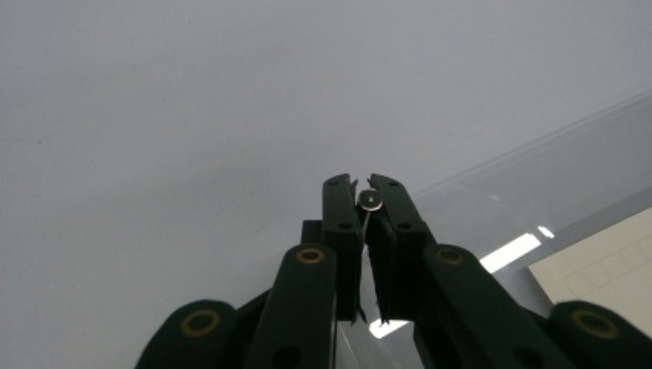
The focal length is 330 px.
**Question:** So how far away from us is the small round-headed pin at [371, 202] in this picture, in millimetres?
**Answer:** about 94 millimetres

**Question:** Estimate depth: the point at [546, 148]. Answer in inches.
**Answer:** about 6.7 inches

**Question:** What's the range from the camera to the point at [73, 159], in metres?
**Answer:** about 0.145 metres

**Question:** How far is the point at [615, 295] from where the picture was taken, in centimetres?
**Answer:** about 14.8 centimetres

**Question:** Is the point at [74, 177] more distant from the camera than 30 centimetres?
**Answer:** no

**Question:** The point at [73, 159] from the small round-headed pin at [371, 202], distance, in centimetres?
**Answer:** about 13.5 centimetres

